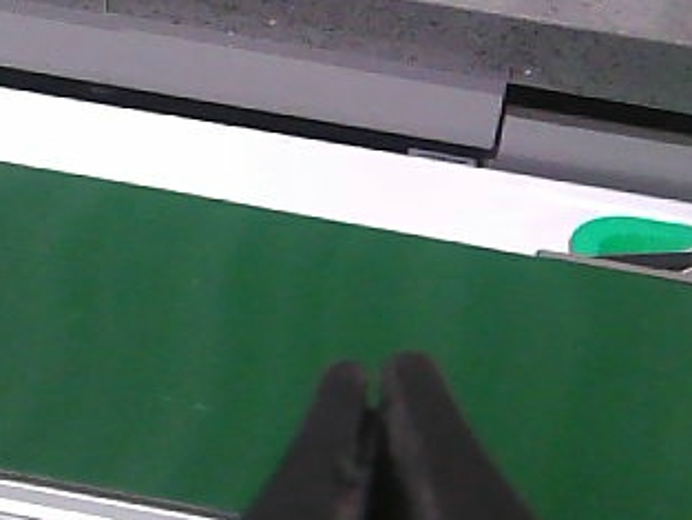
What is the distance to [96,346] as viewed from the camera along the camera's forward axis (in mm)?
351

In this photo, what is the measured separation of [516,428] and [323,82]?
0.30 m

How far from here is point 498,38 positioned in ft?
1.85

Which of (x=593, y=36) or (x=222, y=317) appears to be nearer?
(x=222, y=317)

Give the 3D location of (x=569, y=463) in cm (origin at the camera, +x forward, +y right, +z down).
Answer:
(33.2, 6.7, 6.0)

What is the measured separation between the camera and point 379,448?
94 millimetres

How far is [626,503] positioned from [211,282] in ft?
0.51

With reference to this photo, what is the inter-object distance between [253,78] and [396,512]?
1.726ft

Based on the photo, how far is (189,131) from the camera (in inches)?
23.88

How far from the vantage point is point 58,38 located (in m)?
0.60

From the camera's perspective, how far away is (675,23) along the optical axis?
57.5 cm

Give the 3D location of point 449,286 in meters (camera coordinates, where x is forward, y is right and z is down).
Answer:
(0.397, 0.038, 0.010)

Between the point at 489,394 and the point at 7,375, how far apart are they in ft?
0.49

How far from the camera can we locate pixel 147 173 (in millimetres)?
567

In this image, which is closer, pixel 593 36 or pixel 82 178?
pixel 82 178

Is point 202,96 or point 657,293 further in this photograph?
point 202,96

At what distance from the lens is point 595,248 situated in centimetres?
50.4

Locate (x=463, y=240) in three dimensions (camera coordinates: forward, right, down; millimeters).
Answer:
(551, 59, -10)

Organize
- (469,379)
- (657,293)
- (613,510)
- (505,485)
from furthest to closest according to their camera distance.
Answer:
(657,293) → (469,379) → (613,510) → (505,485)

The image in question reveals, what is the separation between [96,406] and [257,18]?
29.9 cm

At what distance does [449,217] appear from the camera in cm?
56.4

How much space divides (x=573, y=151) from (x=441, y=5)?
11.6 cm

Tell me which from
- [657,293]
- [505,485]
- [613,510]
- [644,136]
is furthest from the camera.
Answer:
[644,136]
